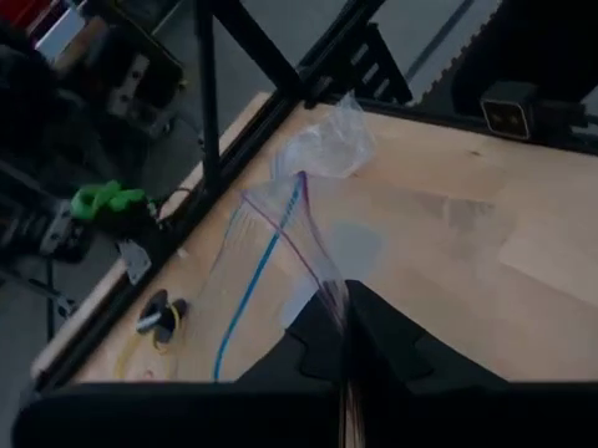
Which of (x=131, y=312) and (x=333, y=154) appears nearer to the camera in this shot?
(x=333, y=154)

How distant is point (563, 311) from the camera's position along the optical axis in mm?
279

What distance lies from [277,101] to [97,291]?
1.689ft

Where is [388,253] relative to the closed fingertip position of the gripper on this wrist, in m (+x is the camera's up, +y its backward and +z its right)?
(-0.010, -0.301, 0.078)

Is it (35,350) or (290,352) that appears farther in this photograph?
(35,350)

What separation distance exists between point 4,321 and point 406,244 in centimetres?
429.8

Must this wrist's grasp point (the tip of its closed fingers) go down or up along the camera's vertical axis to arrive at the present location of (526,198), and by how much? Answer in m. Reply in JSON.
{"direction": "up", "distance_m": 0.042}

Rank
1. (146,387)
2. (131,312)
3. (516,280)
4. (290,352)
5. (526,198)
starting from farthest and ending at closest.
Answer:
(131,312), (526,198), (516,280), (290,352), (146,387)

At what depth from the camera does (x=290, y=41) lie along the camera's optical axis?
274.1 centimetres

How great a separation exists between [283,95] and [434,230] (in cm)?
45.2

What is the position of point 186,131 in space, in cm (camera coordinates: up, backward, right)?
(70.2, -307.6, -85.0)

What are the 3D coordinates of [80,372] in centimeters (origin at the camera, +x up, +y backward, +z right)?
(-25.1, -68.4, -36.8)

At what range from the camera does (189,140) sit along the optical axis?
116.12 inches

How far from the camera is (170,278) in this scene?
67.0 centimetres

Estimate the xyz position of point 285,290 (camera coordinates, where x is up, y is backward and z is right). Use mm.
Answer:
(-78, -475, -15)

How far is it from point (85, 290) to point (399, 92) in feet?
9.031

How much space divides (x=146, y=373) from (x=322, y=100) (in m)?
0.503

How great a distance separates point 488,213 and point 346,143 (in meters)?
0.243

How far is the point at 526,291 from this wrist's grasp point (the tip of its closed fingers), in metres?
0.254

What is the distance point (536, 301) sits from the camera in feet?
0.965

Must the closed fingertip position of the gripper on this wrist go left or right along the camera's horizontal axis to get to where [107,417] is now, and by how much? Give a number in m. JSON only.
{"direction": "left", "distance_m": 0.031}

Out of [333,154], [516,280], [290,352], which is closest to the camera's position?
[290,352]

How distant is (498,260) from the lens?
330 mm

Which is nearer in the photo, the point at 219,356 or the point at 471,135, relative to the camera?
the point at 471,135

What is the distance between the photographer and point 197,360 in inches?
20.00

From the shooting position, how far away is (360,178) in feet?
1.648

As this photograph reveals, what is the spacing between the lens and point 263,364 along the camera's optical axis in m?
0.063
